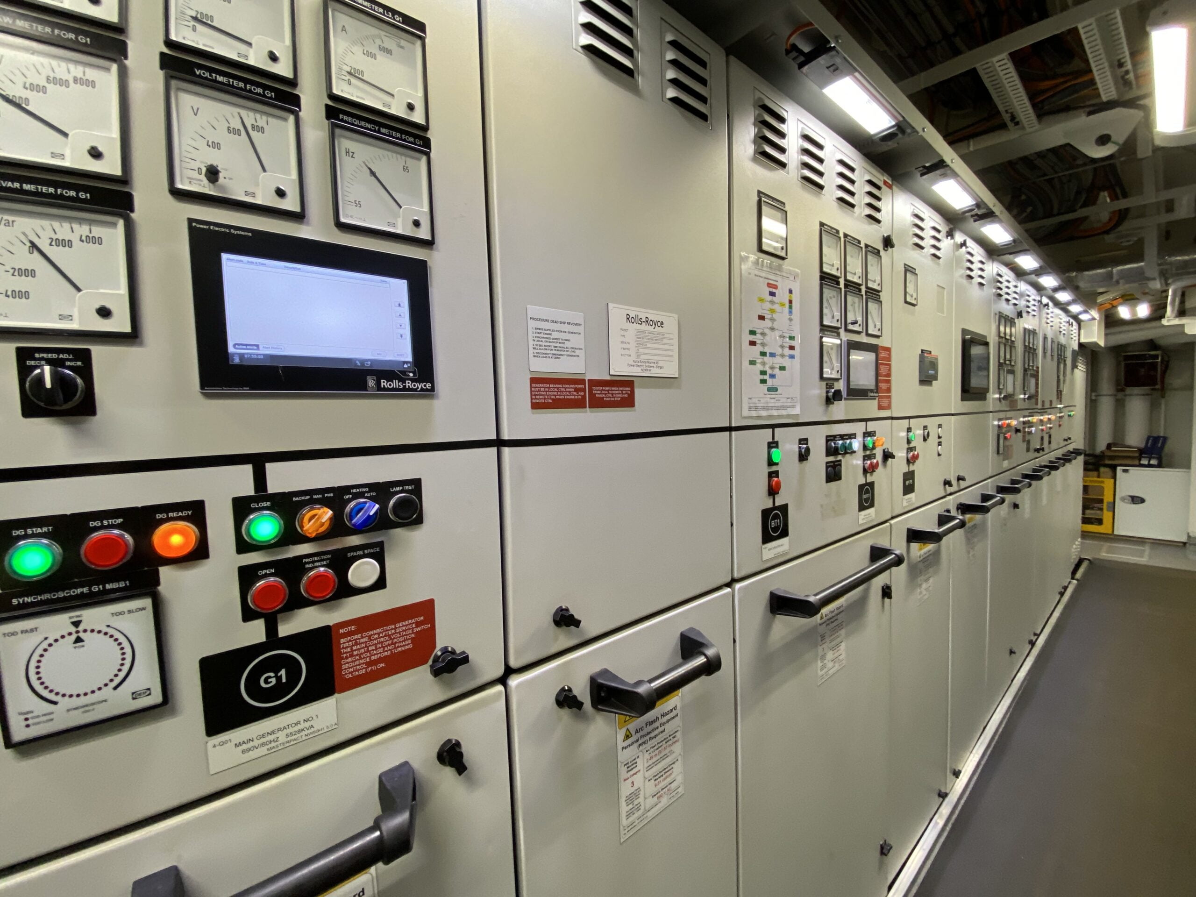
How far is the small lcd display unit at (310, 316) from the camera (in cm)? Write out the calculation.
Edge pixels: (193, 305), (430, 305)
True span ≈ 28.8 cm
Apparent span = 430 - 193 = 237 px
Focal length ≈ 480 px
Depth = focal length * true span / apparent span = 480 * 28.8 / 237 = 58.3 cm
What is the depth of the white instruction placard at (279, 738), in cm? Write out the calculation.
Edge pixels: (207, 758), (336, 710)
True span ≈ 16.3 cm
Apparent span = sqrt((336 - 207)^2 + (758 - 710)^2) = 138 px
Depth = focal length * true span / apparent span = 480 * 16.3 / 138 = 56.7 cm
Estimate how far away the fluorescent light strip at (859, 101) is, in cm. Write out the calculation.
Edge pixels: (835, 81), (884, 131)
True span ≈ 19.2 cm
Apparent span = sqrt((884 - 835)^2 + (131 - 81)^2) = 70 px
Depth = focal length * true span / apparent span = 480 * 19.2 / 70 = 131.7 cm
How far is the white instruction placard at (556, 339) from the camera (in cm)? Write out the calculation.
Edge pixels: (556, 309), (556, 372)
True span ≈ 10.7 cm
Apparent span = 372 - 309 = 63 px
Depth = focal length * true span / apparent span = 480 * 10.7 / 63 = 81.5 cm
